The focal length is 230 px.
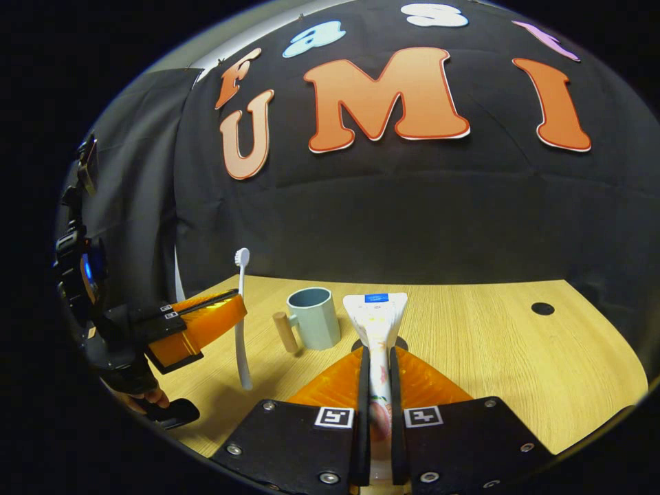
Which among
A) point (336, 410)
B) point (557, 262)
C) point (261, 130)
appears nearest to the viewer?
point (336, 410)

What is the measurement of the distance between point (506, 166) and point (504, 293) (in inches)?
12.03

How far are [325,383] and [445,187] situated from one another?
1.385ft

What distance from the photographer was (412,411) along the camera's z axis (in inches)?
2.20

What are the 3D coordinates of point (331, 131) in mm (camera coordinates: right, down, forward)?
(-12, -301, 443)

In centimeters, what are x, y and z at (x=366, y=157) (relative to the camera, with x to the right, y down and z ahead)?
(7.0, -21.9, 43.2)

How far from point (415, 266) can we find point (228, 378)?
473 millimetres

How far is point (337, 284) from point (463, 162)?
1.484 feet

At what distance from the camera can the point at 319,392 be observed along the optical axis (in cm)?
8.3

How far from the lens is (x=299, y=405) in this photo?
66 mm

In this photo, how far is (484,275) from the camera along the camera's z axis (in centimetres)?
40.8

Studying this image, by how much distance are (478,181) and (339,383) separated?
1.415 feet

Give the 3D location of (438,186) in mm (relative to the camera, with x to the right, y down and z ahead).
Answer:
(210, -140, 382)

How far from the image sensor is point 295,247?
2.070ft

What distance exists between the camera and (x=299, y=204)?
22.37 inches

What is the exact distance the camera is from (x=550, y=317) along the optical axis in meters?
0.222

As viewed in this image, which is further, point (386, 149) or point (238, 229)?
point (238, 229)

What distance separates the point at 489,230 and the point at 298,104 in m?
0.575

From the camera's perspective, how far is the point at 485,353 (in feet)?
0.734

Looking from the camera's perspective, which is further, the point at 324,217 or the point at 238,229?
the point at 238,229

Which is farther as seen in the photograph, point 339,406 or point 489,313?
point 489,313

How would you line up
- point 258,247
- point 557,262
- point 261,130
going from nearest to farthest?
point 557,262 < point 261,130 < point 258,247

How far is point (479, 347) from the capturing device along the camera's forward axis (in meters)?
0.241
